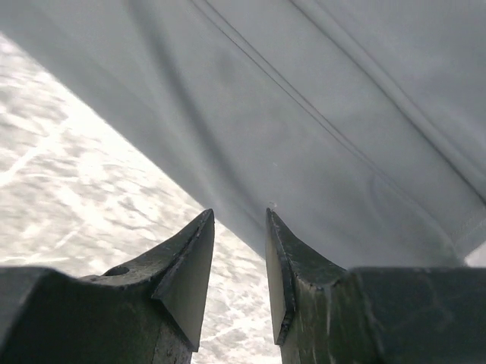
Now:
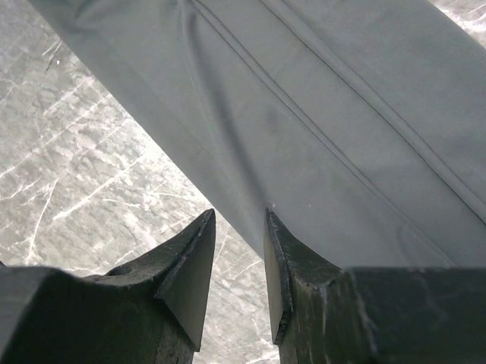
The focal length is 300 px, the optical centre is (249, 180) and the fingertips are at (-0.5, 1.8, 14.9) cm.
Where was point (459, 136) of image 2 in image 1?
[431, 74]
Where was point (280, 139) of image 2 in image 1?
[236, 89]
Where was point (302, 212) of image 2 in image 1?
[267, 173]
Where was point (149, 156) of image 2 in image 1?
[79, 119]
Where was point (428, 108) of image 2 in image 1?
[400, 45]
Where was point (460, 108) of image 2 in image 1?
[433, 42]
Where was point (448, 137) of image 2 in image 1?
[420, 77]
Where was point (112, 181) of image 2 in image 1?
[35, 152]
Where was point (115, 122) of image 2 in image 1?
[28, 77]
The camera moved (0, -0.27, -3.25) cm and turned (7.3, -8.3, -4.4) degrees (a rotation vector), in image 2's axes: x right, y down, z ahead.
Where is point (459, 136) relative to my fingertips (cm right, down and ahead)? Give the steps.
Same point in image 1: (431, 74)
Lens distortion: small
Without the rotation = (431, 74) rotated by (-7.3, 8.3, 4.4) degrees = (496, 123)
Shift in x = 496 - 459 = 37 px
Pixels from centre = 496 - 249 = 247 px
Depth = (focal length · move right - pixels from centre · move ahead) / shift = (300 · 0 - 247 · (-3.25)) / 37 = (0 - (-802.75)) / 37 = 802.75 / 37 = 21.7 cm
Right of the camera ≈ 15.4 cm
Down from the camera ≈ -3.3 cm
From the fingertips = (right, down, depth) - fingertips = (15.4, -3.3, 21.7) - (-0.5, 1.8, 14.9) = (15.9, -5.1, 6.8) cm
Would the fingertips close on that exact spot? no
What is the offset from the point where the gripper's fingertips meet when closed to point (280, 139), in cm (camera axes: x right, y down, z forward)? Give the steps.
Same point in image 1: (236, 89)
Lens distortion: small
Without the rotation = (236, 89) rotated by (-7.3, 8.3, 4.4) degrees = (285, 130)
Shift in y = 130 - 139 = -9 px, too small to triangulate
Estimated depth ≈ 26.0 cm
Right of the camera = (x - centre x) · depth / focal length = (280 - 249) · 26.0 / 300 = 2.7 cm
Down from the camera = (y - centre y) · depth / focal length = (139 - 180) · 26.0 / 300 = -3.6 cm
From the fingertips = (right, down, depth) - fingertips = (2.7, -3.6, 26.0) - (-0.5, 1.8, 14.9) = (3.2, -5.4, 11.1) cm
Would the fingertips close on that exact spot? no
